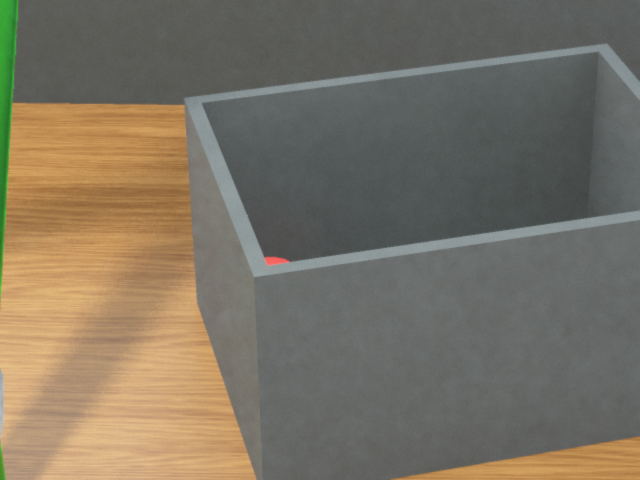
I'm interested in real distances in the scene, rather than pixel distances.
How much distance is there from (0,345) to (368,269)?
0.448 meters

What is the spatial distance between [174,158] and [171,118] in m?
0.091

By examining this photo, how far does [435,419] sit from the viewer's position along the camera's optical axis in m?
1.525

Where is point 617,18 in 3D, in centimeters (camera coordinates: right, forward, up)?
(34.9, 218.6, 26.0)

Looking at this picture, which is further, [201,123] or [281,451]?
[201,123]

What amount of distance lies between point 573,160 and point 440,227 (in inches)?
5.59

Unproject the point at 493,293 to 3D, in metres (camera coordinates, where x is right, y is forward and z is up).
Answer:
(0.137, 1.472, -0.042)

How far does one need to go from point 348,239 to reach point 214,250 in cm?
19.8

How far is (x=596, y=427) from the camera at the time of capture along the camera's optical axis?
1572 mm

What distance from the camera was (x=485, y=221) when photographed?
1.789 meters

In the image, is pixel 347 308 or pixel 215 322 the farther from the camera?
pixel 215 322

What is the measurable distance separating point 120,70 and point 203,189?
0.679 m

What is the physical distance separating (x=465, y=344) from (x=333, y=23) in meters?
0.801

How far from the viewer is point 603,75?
5.630 feet

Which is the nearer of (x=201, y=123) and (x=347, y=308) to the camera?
(x=347, y=308)

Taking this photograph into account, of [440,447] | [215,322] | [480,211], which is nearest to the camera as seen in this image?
[440,447]

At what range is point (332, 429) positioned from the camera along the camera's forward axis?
1505mm

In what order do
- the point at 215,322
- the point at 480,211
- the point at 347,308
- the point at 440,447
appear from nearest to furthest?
the point at 347,308
the point at 440,447
the point at 215,322
the point at 480,211

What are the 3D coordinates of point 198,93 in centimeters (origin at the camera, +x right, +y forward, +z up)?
(-14.8, 227.1, 17.9)

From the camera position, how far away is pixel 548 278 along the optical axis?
147.7cm

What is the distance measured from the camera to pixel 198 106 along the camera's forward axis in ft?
5.387

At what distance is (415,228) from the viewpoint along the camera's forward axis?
1773 mm

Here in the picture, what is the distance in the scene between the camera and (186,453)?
62.27 inches
